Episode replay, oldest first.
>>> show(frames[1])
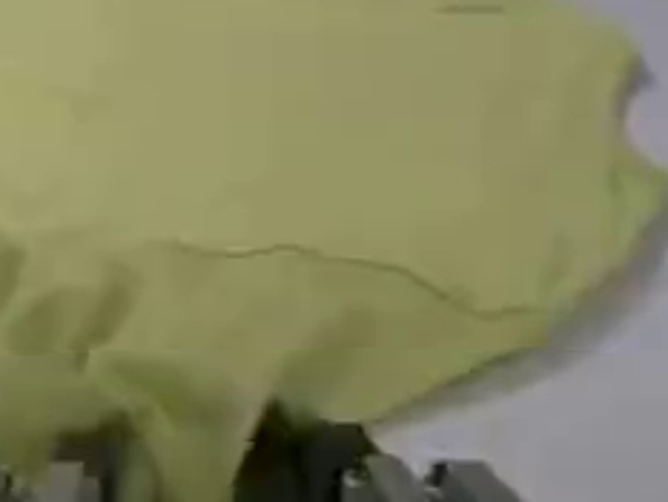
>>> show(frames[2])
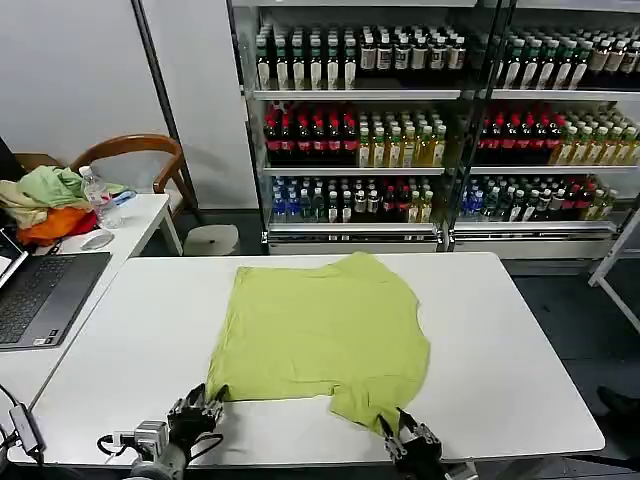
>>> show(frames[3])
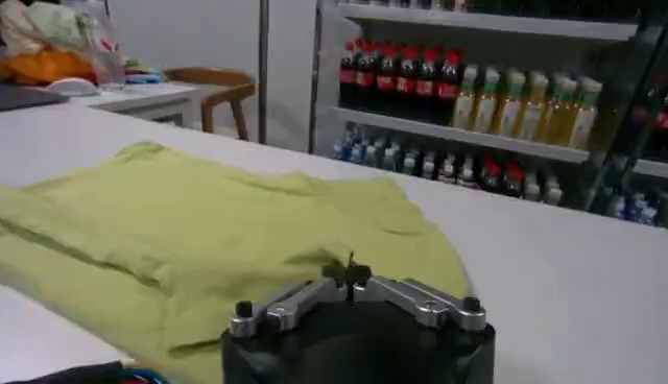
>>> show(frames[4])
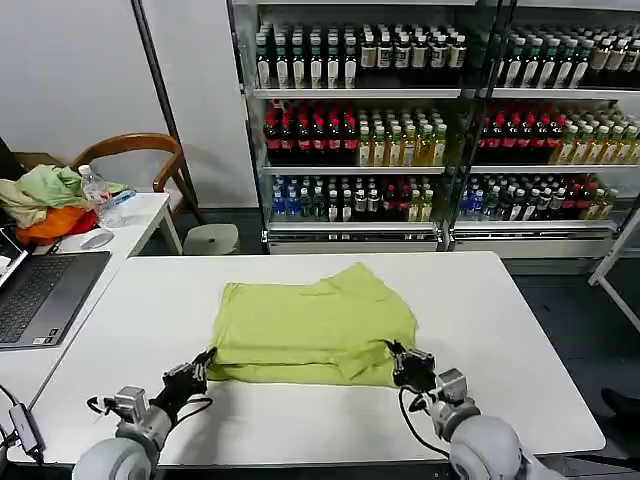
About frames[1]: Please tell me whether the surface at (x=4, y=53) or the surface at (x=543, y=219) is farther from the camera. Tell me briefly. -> The surface at (x=4, y=53) is more distant.
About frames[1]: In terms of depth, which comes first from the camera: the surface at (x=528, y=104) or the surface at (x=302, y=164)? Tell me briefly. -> The surface at (x=302, y=164), it seems.
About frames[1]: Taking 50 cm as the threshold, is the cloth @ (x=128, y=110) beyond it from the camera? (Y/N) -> N.
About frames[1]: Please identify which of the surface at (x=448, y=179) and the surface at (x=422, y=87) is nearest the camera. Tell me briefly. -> The surface at (x=448, y=179), by the look of it.
